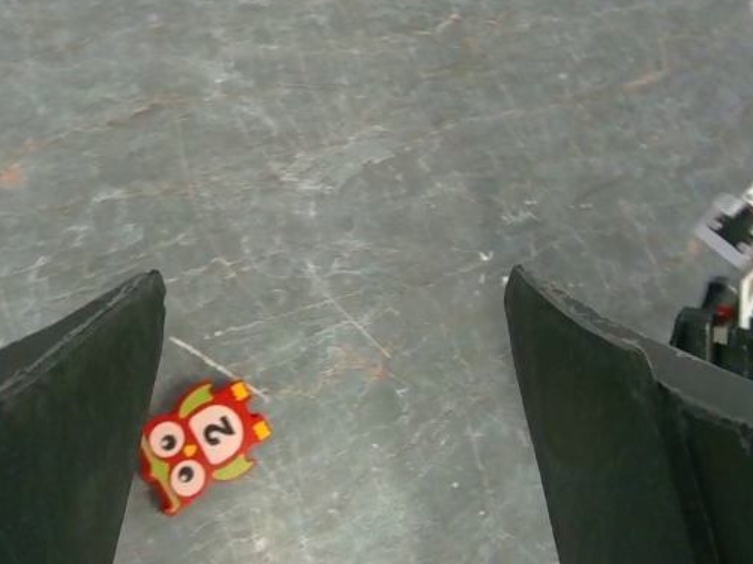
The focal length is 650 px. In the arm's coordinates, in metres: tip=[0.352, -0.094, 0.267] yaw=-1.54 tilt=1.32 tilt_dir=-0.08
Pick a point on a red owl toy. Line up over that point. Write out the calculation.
Red owl toy: pixel (200, 440)
Where the gripper would land: (158, 409)
Error right in the image ~ 0.021 m
Error up in the image ~ -0.017 m
Image right, in the arm's axes = (cos(yaw), sin(yaw)) = (cos(-1.54), sin(-1.54)) = (0.031, -1.000)
Image up, in the arm's axes = (-sin(yaw), cos(yaw)) = (1.000, 0.031)
Move = error right * image right + error up * image up = 0.021 * (0.031, -1.000) + (-0.017) * (1.000, 0.031) = (-0.016, -0.022) m
New position = tip + move = (0.352, -0.094) + (-0.016, -0.022) = (0.336, -0.116) m
Distance to move = sqrt((-0.016)**2 + (-0.022)**2) = 0.027 m
Lined up to begin with (within 0.02 m)? 0.027 >= 0.02, so no
